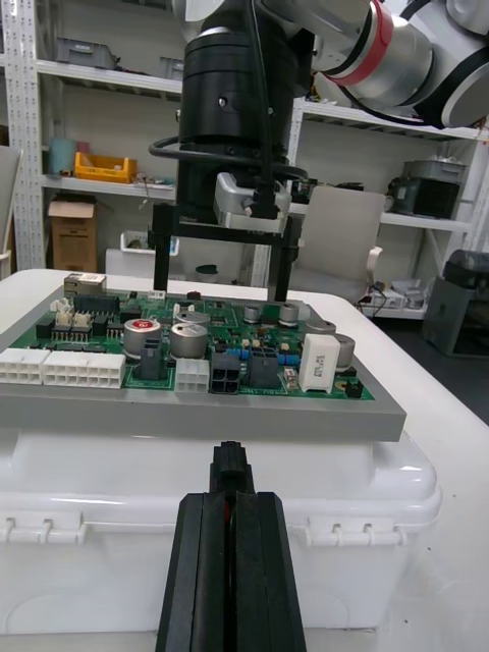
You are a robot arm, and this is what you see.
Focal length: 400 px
1. Quick one: depth of the spot at (x=273, y=362)?
17.7 centimetres.
2. If I'm looking through this camera, how far away is the spot at (x=278, y=427)?
16.9 centimetres.
3. Does the spot at (x=159, y=279) sit beyond the 64 centimetres mark from the camera? Write 1 for yes and 0 for no.
0
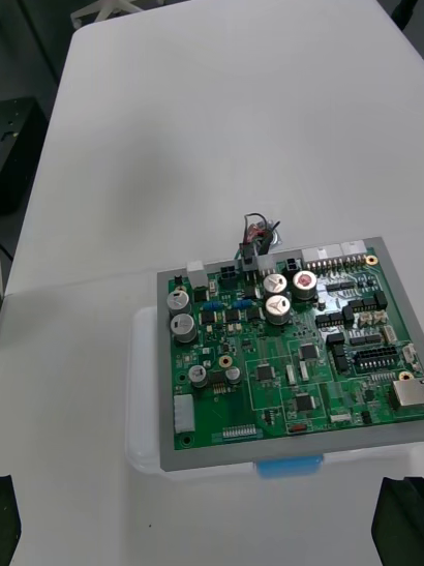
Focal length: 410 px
4. Quick one: depth of the spot at (x=12, y=473)?
40.5 centimetres.
5. If I'm looking through this camera, how far away is the spot at (x=256, y=40)?
87.9 centimetres.
6. Does the spot at (x=289, y=401) sit beyond the 20 centimetres mark from the camera? Write 1 for yes and 0 for no.
1
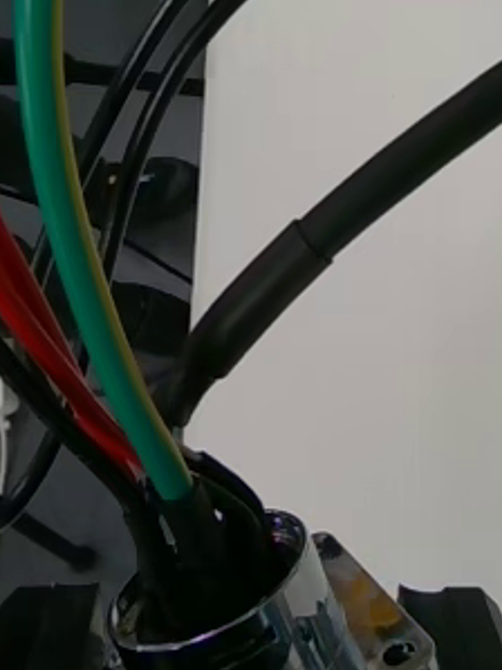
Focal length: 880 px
7. Quick one: depth of the spot at (x=344, y=359)?
40.4 centimetres.
8. If I'm looking through this camera, how far away is the spot at (x=395, y=270)?
39.9 centimetres.
9. Does the spot at (x=433, y=68) sit beyond the 70 centimetres mark from the camera? Write 1 for yes and 0 for no.
0
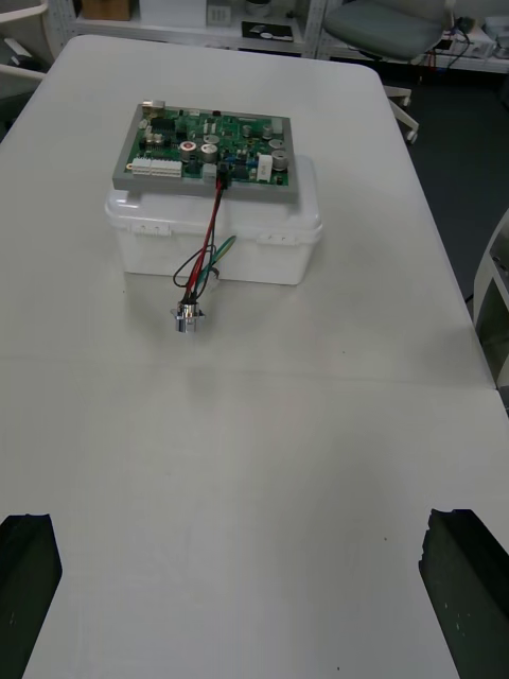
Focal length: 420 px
10. Quick one: depth of the spot at (x=207, y=126)?
49.2 centimetres.
11. If I'm looking through this camera, how far away is the spot at (x=364, y=671)?
32.3 centimetres.
12. Does the spot at (x=244, y=59) sit beyond the 230 centimetres mark from the camera? Write 1 for yes and 0 for no.
0
